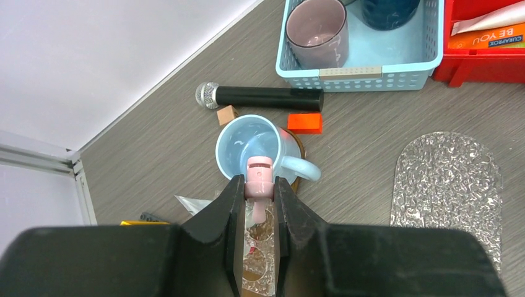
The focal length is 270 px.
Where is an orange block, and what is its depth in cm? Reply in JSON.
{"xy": [305, 123], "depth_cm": 41.4}
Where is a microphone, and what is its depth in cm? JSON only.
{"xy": [301, 99], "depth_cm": 42.0}
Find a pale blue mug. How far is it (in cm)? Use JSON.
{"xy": [252, 137], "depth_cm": 41.7}
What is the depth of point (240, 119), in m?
0.353
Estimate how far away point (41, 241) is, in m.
0.033
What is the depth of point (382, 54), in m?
0.421
